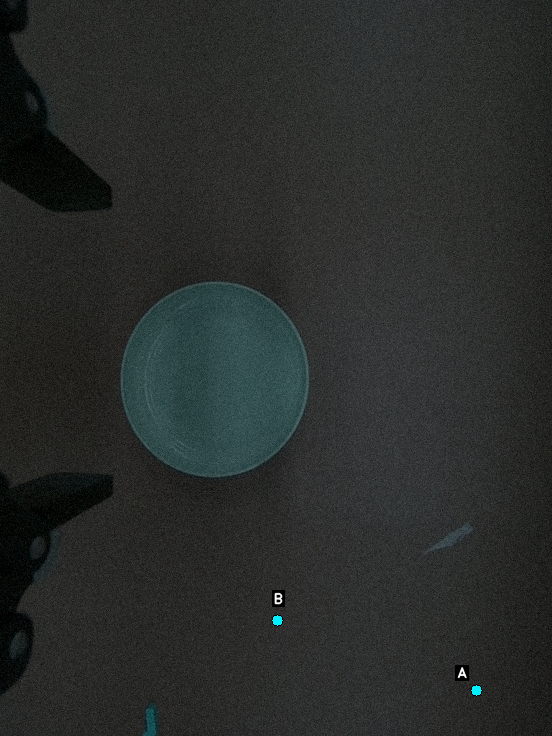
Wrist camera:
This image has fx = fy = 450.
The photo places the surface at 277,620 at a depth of 0.457 metres.
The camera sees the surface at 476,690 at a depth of 0.425 metres.
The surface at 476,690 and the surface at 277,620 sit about 0.200 metres from each other.
